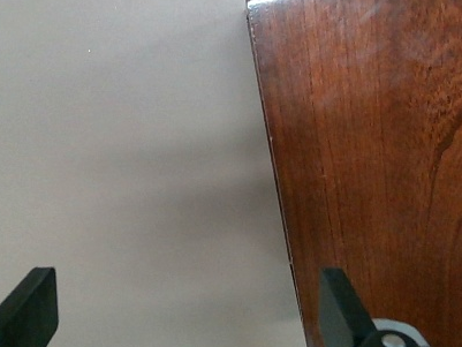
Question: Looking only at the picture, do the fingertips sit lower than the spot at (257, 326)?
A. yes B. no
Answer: B.

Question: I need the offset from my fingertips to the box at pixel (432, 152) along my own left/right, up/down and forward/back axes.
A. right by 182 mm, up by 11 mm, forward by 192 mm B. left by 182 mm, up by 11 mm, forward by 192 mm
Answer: A.

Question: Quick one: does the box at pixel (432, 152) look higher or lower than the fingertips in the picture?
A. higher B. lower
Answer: A.

